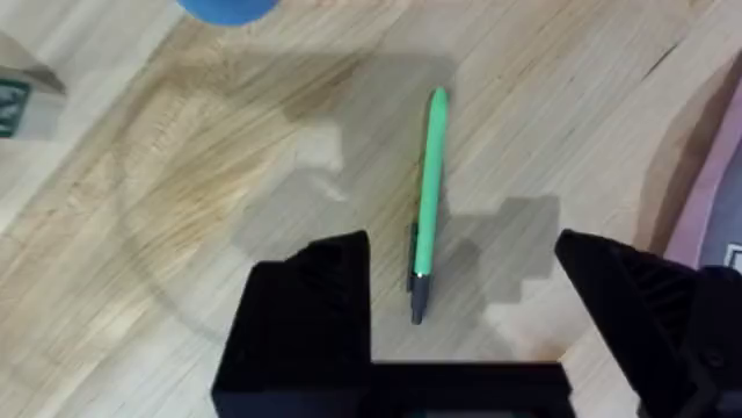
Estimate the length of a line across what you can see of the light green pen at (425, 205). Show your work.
Physical span ≈ 14.5 cm
Edges: (413, 322), (439, 87)
Span in the image = √((439 - 413)² + (322 - 87)²) = 236 px
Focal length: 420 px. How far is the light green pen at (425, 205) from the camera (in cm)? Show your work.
Depth = focal length × physical span / span in the image = 420 × 14.5 / 236 = 25.8 cm
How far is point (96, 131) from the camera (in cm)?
24.5
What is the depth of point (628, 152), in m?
0.270
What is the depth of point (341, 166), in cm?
25.8
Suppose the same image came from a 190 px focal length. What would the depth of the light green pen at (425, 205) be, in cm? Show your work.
Depth = focal length × physical span / span in the image = 190 × 14.5 / 236 = 11.7 cm
